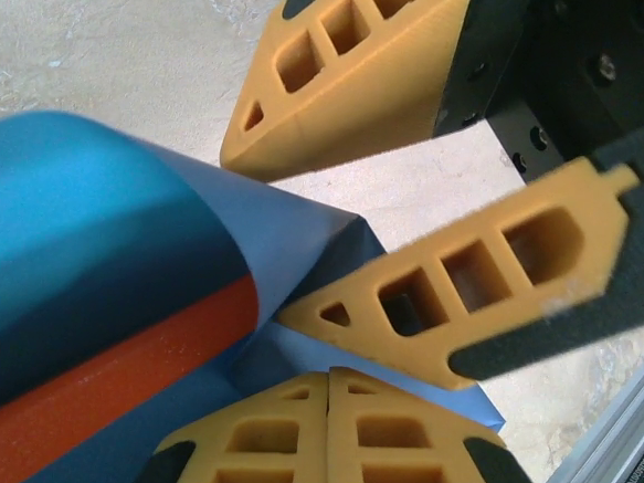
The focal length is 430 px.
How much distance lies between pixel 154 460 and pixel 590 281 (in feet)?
0.224

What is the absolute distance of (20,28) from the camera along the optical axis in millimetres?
216

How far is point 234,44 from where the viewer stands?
27.2 cm

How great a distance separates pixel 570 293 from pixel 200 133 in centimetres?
22.8

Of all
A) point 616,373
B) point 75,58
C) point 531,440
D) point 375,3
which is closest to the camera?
point 375,3

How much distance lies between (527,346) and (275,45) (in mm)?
76

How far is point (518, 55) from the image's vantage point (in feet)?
0.341

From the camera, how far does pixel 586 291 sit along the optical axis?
64mm

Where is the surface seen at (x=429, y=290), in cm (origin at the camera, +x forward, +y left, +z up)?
(7.5, -1.9, -0.8)

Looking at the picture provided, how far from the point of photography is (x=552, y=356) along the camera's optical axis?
2.58 inches

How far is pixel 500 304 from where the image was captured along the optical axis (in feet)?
0.226

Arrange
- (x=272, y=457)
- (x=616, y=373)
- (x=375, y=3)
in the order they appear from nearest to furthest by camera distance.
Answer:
1. (x=272, y=457)
2. (x=375, y=3)
3. (x=616, y=373)

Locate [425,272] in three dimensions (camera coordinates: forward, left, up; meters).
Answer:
(0.074, -0.018, -0.005)

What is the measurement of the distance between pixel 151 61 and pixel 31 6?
0.062m

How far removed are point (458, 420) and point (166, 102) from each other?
235 millimetres

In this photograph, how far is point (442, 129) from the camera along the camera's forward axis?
129 mm

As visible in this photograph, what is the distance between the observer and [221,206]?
6.4 cm

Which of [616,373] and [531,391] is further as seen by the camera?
[616,373]

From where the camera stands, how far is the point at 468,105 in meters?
0.121

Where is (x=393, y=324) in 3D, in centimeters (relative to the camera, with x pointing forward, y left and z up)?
(8.3, -1.4, -1.6)

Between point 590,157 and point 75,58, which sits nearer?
point 590,157

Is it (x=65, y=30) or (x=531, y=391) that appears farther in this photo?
(x=531, y=391)
